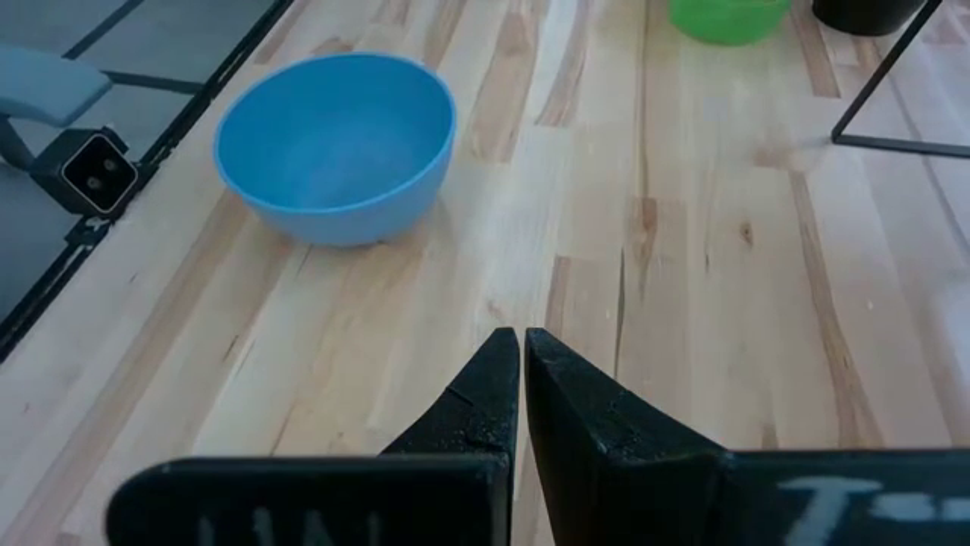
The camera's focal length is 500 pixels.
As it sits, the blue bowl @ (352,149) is 2.8 inches tall.
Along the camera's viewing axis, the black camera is 13.1 inches out.
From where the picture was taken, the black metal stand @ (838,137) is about 15.3 inches away.
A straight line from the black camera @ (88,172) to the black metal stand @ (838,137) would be 21.8 inches long.
